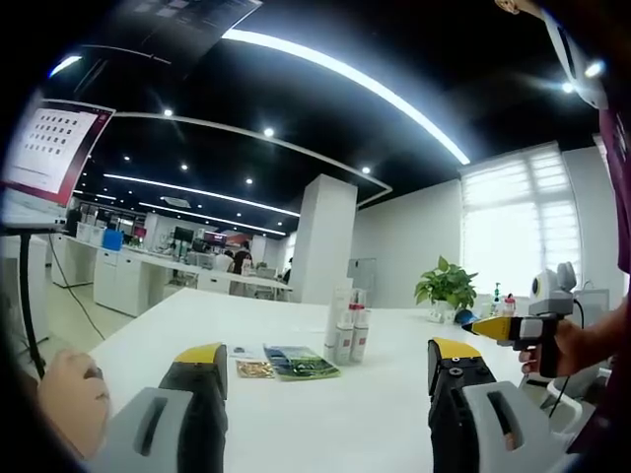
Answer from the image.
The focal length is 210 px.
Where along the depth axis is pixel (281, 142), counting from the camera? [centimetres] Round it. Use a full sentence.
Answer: Pixel (281, 142) is at a depth of 259 cm.
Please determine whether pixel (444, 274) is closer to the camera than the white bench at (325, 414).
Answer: no
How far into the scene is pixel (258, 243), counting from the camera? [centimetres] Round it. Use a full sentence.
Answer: The depth of pixel (258, 243) is 545 cm.
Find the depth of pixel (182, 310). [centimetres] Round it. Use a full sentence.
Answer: In camera coordinates, pixel (182, 310) has a depth of 51 cm.
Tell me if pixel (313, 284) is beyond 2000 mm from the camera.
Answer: yes
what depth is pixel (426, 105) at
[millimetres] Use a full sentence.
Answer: The range from the camera to pixel (426, 105) is 1633 mm.
